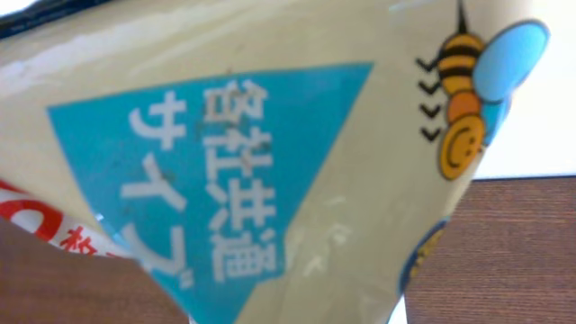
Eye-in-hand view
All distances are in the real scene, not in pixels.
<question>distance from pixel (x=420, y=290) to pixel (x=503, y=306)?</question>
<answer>5.2 centimetres</answer>
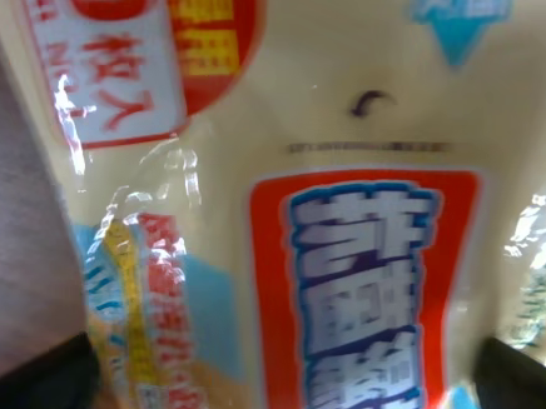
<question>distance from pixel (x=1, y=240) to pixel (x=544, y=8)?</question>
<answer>15.0 centimetres</answer>
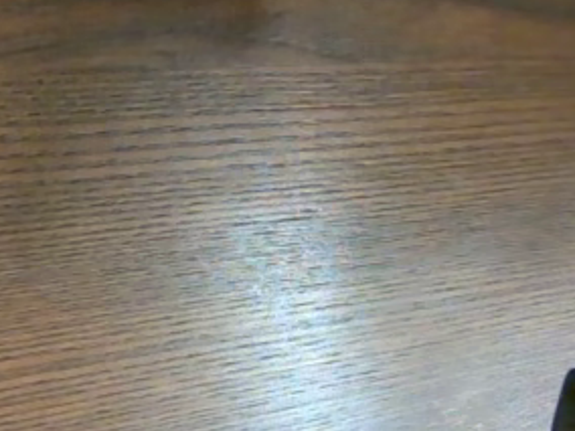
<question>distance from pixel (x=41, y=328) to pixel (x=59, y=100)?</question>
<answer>4.7 centimetres</answer>
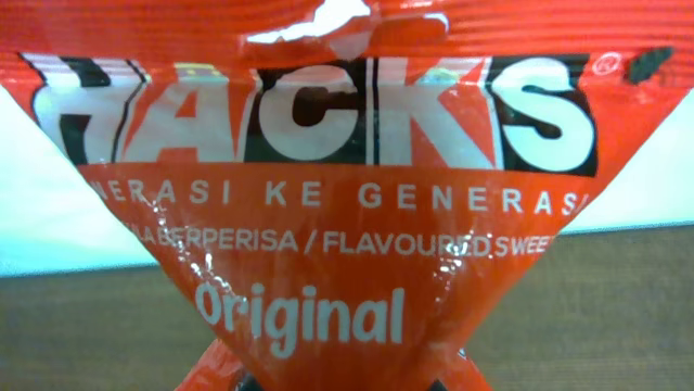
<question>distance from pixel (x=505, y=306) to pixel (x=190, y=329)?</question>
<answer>24.9 centimetres</answer>
